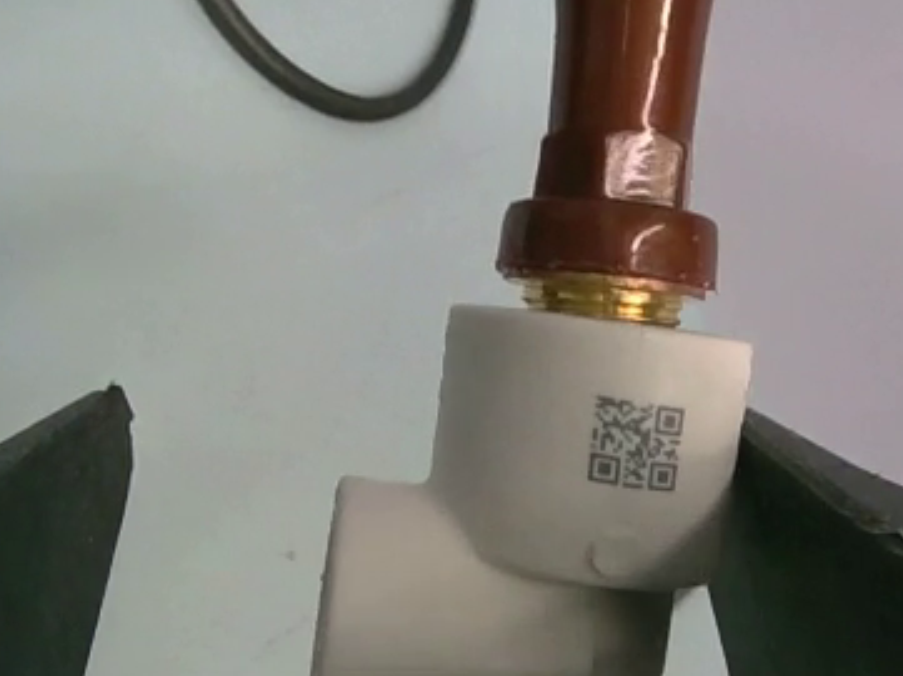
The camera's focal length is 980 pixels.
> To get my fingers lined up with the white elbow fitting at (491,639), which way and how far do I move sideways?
0.010 m right.
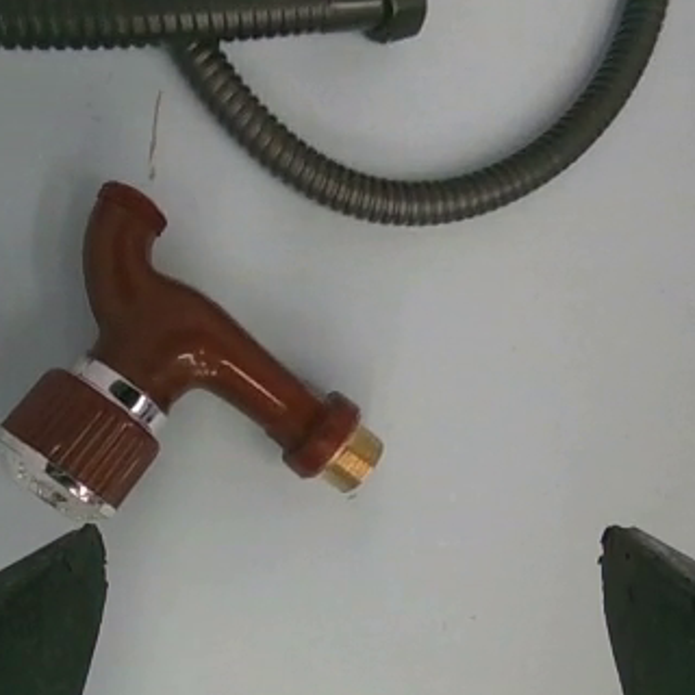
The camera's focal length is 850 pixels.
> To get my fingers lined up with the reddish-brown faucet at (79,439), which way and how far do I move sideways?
0.070 m left.
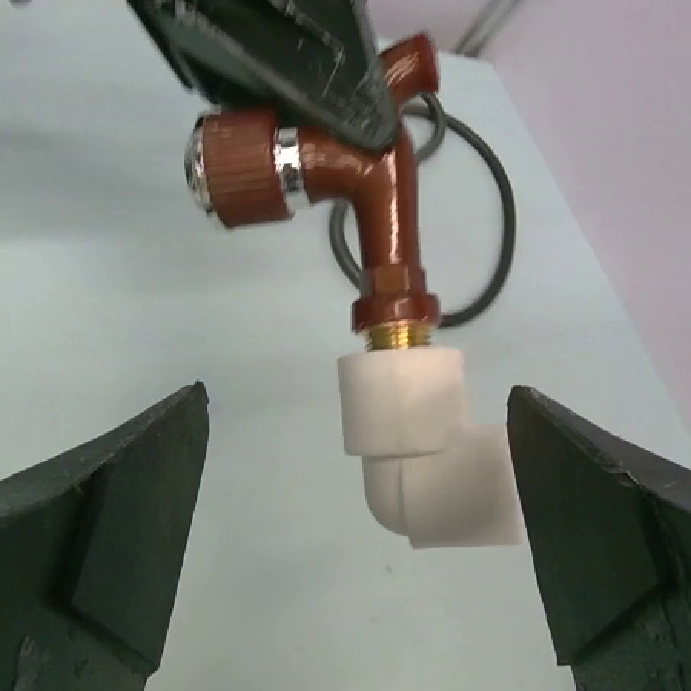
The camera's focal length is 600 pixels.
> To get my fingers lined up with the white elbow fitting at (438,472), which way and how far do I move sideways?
0.022 m right.
